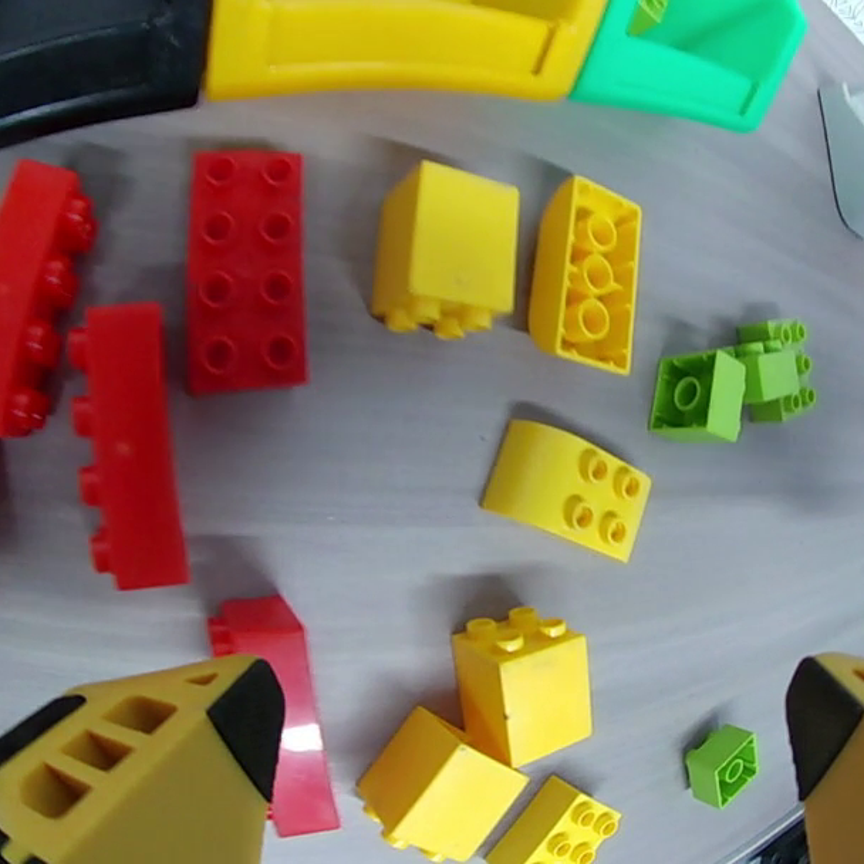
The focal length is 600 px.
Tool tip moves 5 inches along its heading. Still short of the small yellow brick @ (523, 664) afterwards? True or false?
false

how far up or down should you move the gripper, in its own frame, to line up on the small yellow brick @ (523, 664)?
down: 2.1 inches

